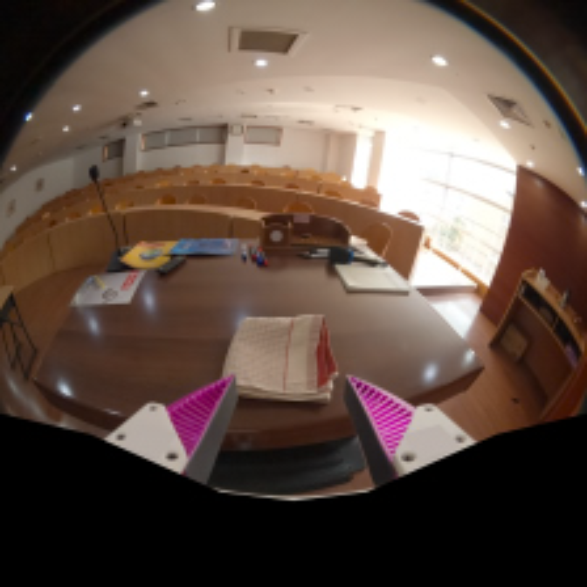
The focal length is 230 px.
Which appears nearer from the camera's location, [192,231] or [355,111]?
[192,231]

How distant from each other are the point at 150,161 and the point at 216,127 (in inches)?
94.34

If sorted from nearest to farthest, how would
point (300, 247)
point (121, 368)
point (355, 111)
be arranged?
point (121, 368) < point (300, 247) < point (355, 111)

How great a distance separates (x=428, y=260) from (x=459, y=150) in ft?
8.750

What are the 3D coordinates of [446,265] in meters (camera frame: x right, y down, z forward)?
(3.011, -0.526, 3.764)

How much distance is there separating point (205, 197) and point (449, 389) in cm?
363.1

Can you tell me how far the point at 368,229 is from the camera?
8.058 feet

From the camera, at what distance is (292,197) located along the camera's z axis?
320.0cm

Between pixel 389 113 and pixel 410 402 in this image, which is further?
pixel 389 113

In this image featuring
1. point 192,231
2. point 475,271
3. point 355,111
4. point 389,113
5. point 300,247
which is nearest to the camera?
point 300,247

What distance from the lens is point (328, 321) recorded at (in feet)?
1.916

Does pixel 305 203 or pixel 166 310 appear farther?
pixel 305 203

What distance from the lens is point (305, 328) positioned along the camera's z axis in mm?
462

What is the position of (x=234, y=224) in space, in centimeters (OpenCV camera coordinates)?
(-58.8, -68.1, 215.8)

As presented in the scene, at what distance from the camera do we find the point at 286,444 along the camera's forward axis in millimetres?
358

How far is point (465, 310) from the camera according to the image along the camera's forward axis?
264.0 centimetres

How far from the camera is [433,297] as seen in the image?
2.872 m

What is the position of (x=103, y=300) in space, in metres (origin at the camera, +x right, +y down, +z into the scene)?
(-0.587, 0.023, 0.520)

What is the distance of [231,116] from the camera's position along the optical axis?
421.2cm

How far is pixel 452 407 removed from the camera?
136.9cm

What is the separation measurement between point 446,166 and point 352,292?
506.7 centimetres

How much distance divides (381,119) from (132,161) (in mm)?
7051

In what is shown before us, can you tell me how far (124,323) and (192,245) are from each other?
542 millimetres
